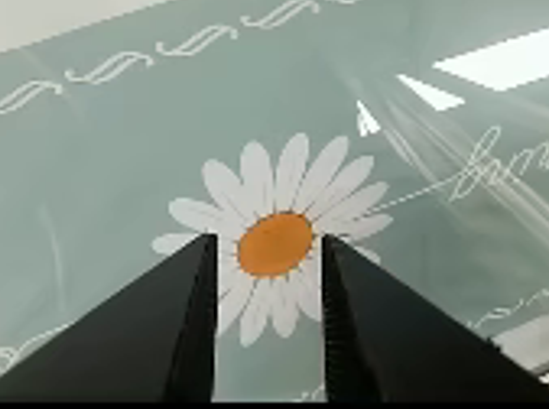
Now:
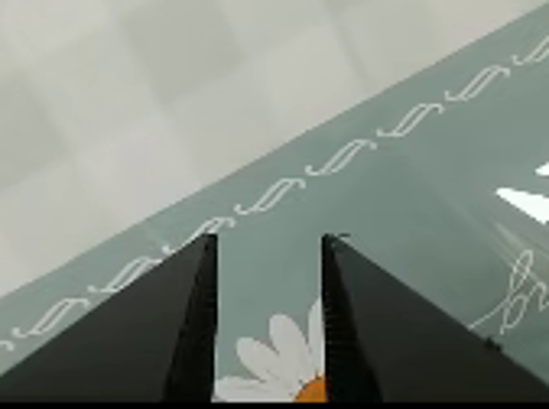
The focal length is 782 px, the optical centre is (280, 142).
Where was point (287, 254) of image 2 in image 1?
[278, 81]
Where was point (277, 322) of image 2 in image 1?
[249, 150]
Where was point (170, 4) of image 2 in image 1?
out of view
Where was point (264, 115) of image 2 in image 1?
out of view
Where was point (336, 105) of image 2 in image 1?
out of view
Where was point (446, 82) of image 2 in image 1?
out of view
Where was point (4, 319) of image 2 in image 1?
out of view
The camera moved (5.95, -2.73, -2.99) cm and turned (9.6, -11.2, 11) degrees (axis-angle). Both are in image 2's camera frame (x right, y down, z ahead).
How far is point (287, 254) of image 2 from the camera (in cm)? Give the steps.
Same point in image 1: (278, 81)
Lens distortion: small
Without the rotation = (278, 81) rotated by (-9.6, 11.2, -11) degrees = (433, 199)
Disparity in x = 433 - 287 = 146 px
Pixels from centre = 433 - 280 = 153 px
Depth = (focal length * move right - pixels from centre * move ahead) / disparity = (782 * 5.95 - 153 * (-2.99)) / 146 = (4652.9 - (-457.47)) / 146 = 5110.37 / 146 = 35.0 cm
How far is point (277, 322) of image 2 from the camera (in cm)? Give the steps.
Same point in image 1: (249, 150)
Lens distortion: small
Without the rotation = (249, 150) rotated by (-9.6, 11.2, -11) degrees = (418, 274)
Disparity in x = 418 - 277 = 141 px
Pixels from centre = 418 - 280 = 138 px
Depth = (focal length * move right - pixels from centre * move ahead) / disparity = (782 * 5.95 - 138 * (-2.99)) / 141 = (4652.9 - (-412.62)) / 141 = 5065.52 / 141 = 35.9 cm
